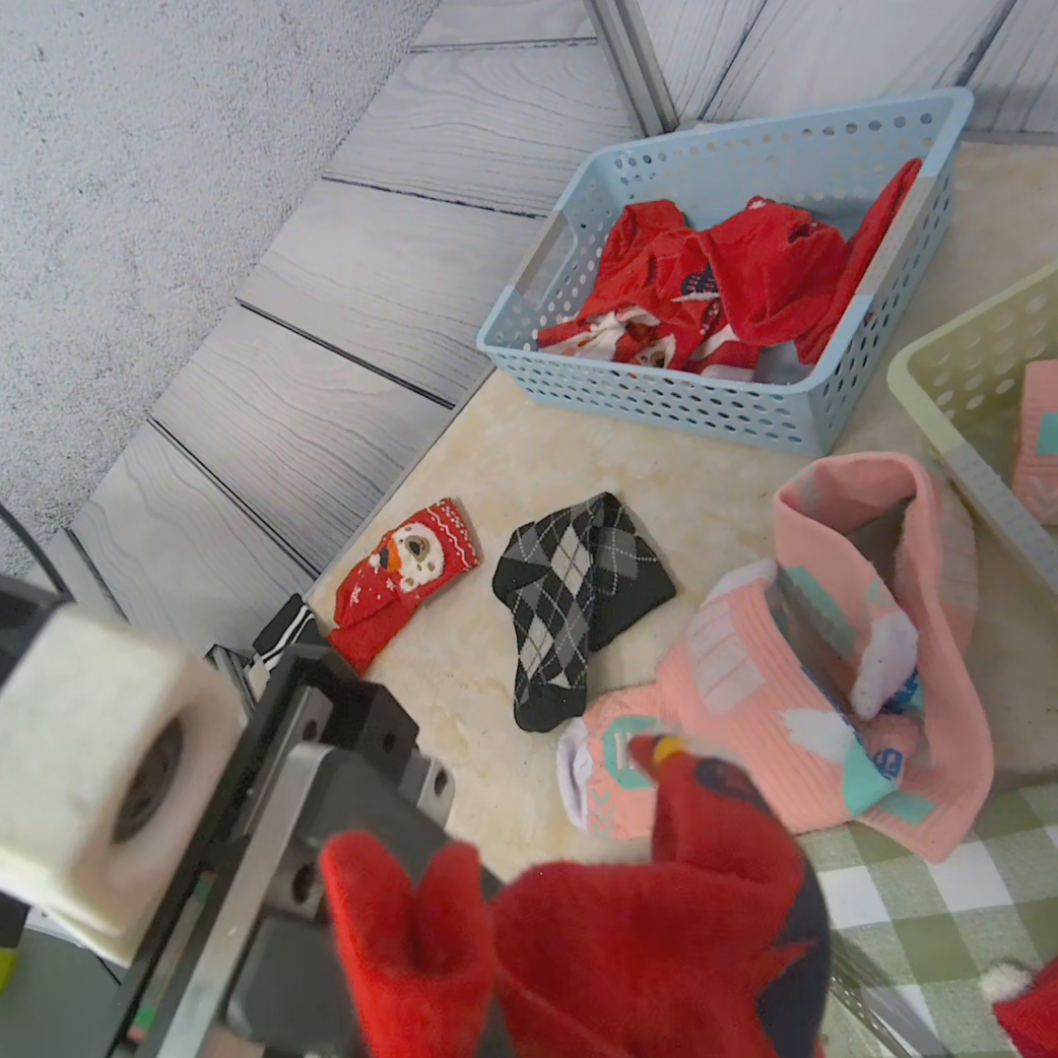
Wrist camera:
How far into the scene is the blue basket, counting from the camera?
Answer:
Its depth is about 47.3 cm.
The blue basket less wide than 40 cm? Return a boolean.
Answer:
True
